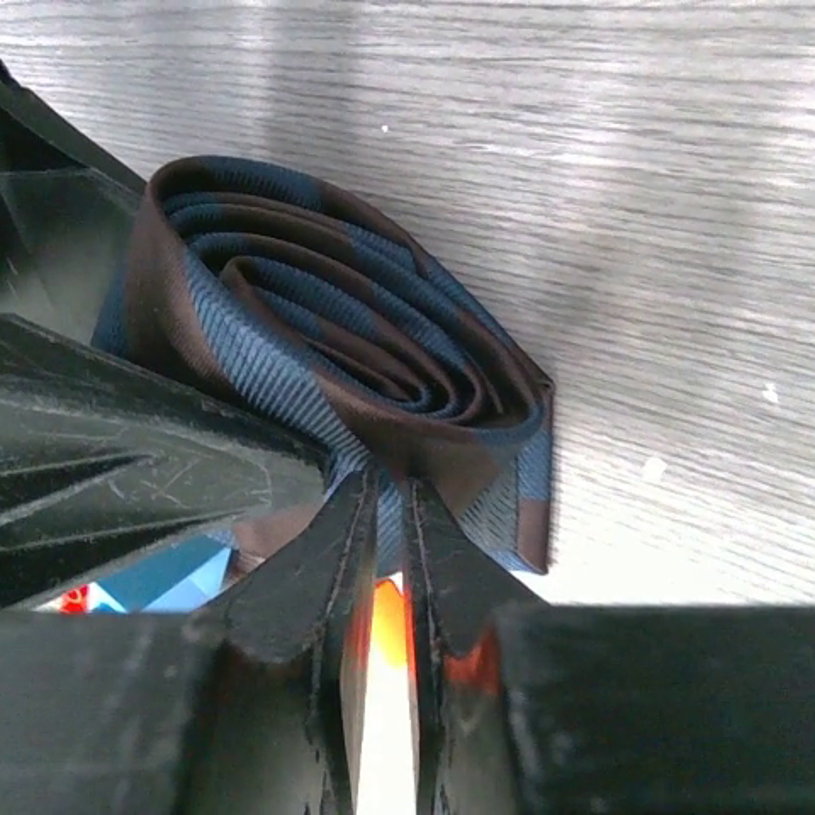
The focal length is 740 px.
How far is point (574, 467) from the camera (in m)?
0.17
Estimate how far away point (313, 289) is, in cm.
14.6
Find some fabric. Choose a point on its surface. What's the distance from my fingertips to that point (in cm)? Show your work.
Where the fingertips would meet: at (384, 493), depth ≈ 14.9 cm
Fabric: at (282, 304), depth ≈ 14.1 cm
Forward = object depth - fingertip depth = 14.1 - 14.9 = -0.8 cm
Right of the fingertips ≈ -1.9 cm
Down from the fingertips ≈ -3.7 cm
Distance = sqrt(forward^2 + right^2 + down^2) = sqrt((-0.8)^2 + (-1.9)^2 + (-3.7)^2) = 4.2 cm
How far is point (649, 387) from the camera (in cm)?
15.4
